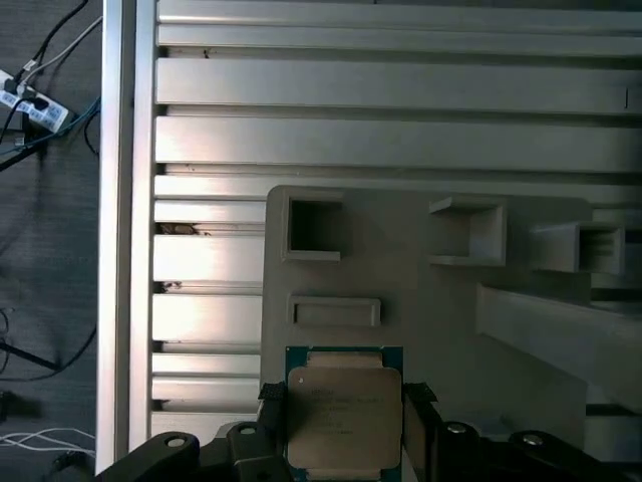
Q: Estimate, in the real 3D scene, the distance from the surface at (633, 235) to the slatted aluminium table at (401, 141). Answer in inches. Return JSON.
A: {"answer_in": 6.8}
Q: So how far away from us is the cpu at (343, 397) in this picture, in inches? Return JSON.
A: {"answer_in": 5.6}
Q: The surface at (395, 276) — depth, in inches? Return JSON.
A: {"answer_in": 10.2}
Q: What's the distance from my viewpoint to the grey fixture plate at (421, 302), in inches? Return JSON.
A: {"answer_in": 10.2}
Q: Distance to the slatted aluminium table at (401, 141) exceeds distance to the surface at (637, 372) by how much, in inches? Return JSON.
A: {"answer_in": 5.6}
